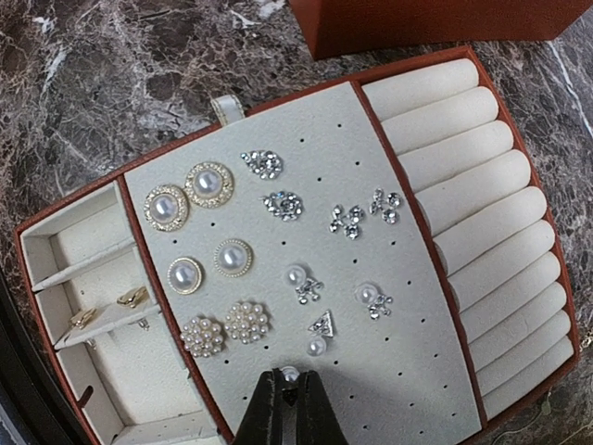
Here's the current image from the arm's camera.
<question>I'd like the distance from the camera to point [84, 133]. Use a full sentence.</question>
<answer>From where the picture was taken, point [84, 133] is about 12.7 centimeters away.</answer>
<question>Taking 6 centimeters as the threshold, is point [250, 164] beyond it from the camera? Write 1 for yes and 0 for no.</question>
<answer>1</answer>
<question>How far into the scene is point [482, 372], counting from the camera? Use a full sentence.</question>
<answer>In this image, the depth of point [482, 372] is roughly 9.7 centimeters.</answer>
